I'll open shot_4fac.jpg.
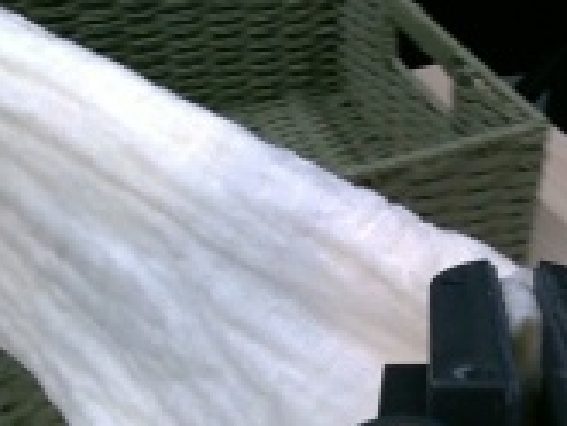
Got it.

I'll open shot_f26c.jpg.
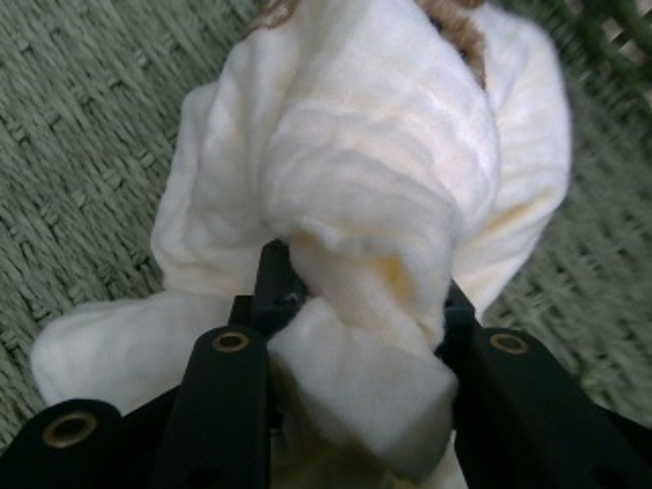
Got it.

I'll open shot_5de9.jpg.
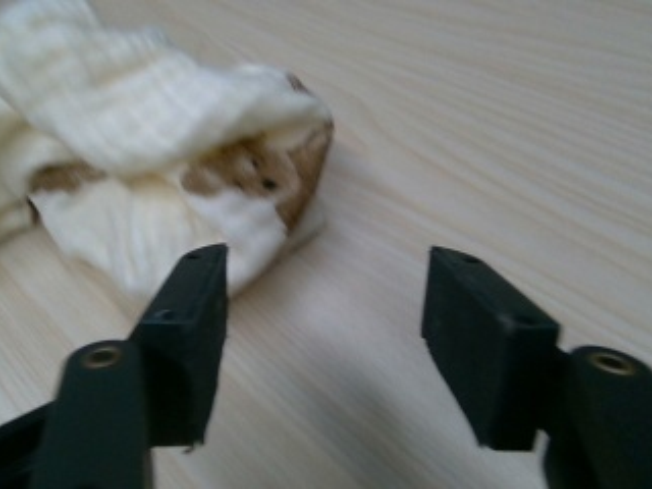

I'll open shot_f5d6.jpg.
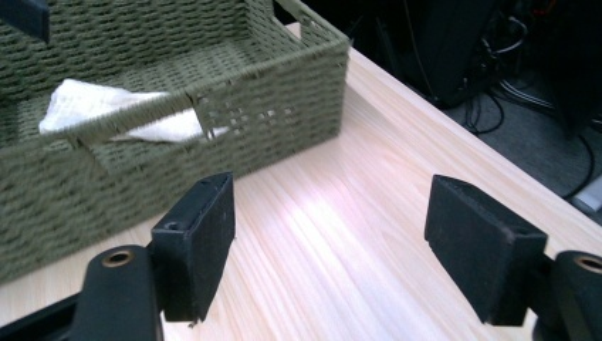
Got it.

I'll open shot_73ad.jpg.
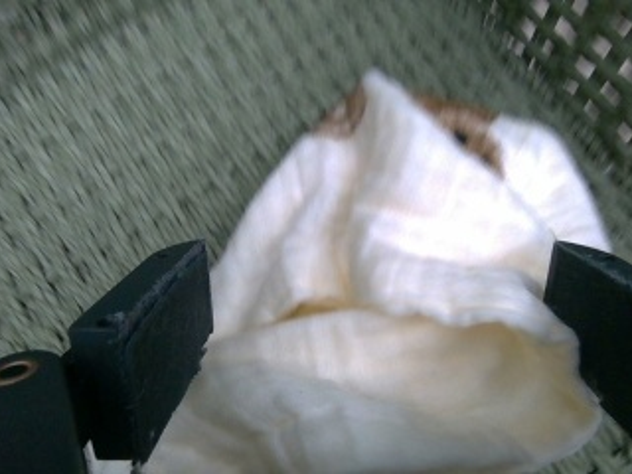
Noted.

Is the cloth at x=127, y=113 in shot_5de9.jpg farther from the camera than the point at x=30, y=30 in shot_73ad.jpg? nope
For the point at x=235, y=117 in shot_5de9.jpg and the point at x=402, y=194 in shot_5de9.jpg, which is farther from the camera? point at x=402, y=194 in shot_5de9.jpg
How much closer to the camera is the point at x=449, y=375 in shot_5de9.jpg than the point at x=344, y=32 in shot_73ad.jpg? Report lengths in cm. 8.1
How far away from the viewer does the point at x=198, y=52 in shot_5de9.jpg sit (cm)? 23.2
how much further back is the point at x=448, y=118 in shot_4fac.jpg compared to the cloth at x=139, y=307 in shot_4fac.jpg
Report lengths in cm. 29.4
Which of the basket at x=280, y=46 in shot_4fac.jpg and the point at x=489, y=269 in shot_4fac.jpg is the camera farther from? basket at x=280, y=46 in shot_4fac.jpg
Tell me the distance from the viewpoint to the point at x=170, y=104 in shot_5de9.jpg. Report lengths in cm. 12.6
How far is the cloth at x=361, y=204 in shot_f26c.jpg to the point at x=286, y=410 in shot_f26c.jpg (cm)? 3.8
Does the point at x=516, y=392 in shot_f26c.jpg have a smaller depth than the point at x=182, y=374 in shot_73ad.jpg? yep
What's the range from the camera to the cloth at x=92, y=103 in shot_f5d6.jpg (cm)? 36.9
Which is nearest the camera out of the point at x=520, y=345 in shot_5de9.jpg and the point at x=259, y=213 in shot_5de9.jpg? point at x=520, y=345 in shot_5de9.jpg
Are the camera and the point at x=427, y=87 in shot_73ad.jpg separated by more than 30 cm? nope
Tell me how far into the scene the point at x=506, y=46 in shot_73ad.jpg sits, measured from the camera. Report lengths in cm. 15.6
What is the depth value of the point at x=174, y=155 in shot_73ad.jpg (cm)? 16.5
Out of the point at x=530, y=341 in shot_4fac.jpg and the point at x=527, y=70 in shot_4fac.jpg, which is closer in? point at x=530, y=341 in shot_4fac.jpg
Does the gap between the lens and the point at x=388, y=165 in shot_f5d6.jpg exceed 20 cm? yep
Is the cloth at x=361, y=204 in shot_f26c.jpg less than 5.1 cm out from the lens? nope
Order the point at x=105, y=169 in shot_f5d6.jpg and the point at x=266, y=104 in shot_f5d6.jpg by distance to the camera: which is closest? point at x=105, y=169 in shot_f5d6.jpg
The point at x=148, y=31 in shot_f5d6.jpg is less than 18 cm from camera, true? nope
